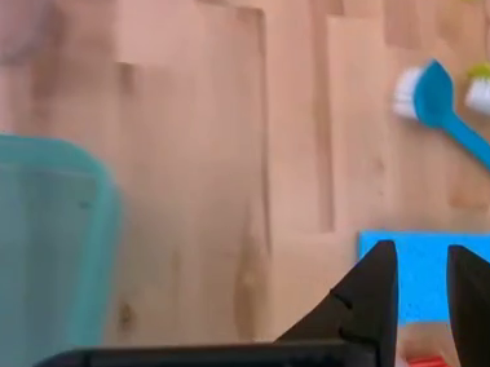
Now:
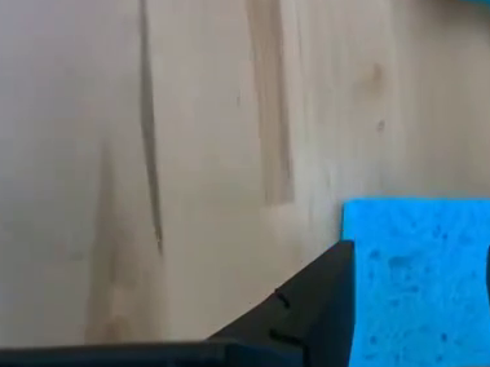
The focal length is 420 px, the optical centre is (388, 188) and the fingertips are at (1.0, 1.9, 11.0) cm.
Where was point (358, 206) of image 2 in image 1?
[369, 234]
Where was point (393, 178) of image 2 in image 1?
[388, 220]
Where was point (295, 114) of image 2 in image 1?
[337, 185]
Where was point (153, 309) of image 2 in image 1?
[266, 291]
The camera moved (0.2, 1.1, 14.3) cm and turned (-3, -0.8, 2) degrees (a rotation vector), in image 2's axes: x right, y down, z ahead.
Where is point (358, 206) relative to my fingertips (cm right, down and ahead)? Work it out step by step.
In image 1: (369, 234)
Lens distortion: small
Without the rotation = (369, 234) rotated by (3, 0.8, -2) degrees = (376, 212)
Shift in x = 376 - 358 = 18 px
Pixels from centre = 376 - 388 = -12 px
Depth = (focal length × move right - pixels from centre × move ahead) / shift = (420 × 0.2 - (-12) × 14.3) / 18 = (84 - (-171.6)) / 18 = 255.6 / 18 = 14.2 cm
Right of the camera = (x - centre x) × depth / focal length = (358 - 388) × 14.2 / 420 = -1.0 cm
Down from the camera = (y - centre y) × depth / focal length = (206 - 188) × 14.2 / 420 = 0.6 cm
From the fingertips = (right, down, depth) - fingertips = (-1.0, 0.6, 14.2) - (1.0, 1.9, 11.0) = (-2.0, -1.3, 3.2) cm
If I closed now, would that point be between the fingertips? no
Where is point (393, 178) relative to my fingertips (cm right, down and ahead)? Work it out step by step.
In image 1: (388, 220)
Lens distortion: small
Without the rotation = (388, 220) rotated by (3, 0.8, -2) degrees = (395, 198)
Shift in y = 198 - 178 = 20 px
Pixels from centre = 198 - 188 = 10 px
Depth = (focal length × move down - pixels from centre × move ahead) / shift = (420 × 1.1 - 10 × 14.3) / 20 = (462 - 143) / 20 = 319 / 20 = 15.9 cm
Right of the camera = (x - centre x) × depth / focal length = (393 - 388) × 15.9 / 420 = 0.2 cm
Down from the camera = (y - centre y) × depth / focal length = (178 - 188) × 15.9 / 420 = -0.4 cm
From the fingertips = (right, down, depth) - fingertips = (0.2, -0.4, 15.9) - (1.0, 1.9, 11.0) = (-0.8, -2.3, 4.9) cm
If I closed now, would that point be between the fingertips? no
